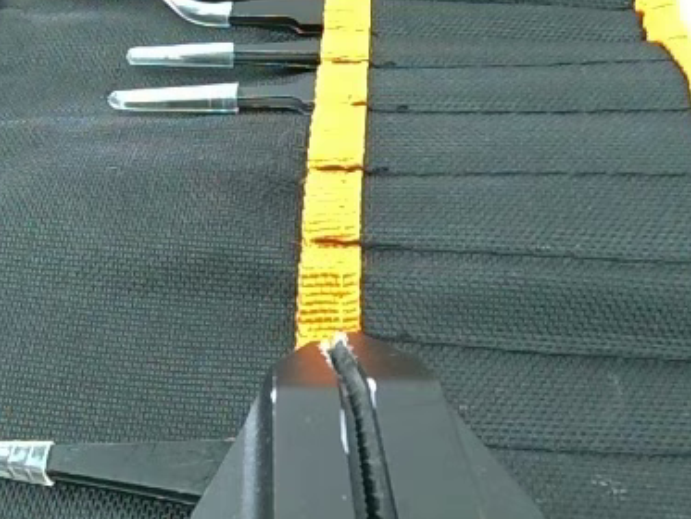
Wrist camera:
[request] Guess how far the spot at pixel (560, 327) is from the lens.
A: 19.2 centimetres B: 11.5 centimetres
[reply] B
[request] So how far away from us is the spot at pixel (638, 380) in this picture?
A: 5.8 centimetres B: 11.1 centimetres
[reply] B
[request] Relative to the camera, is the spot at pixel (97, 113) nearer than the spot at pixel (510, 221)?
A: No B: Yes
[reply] A
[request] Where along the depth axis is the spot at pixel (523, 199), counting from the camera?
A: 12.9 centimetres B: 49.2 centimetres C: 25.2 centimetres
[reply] A
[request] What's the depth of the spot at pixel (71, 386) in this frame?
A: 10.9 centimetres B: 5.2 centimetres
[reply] A
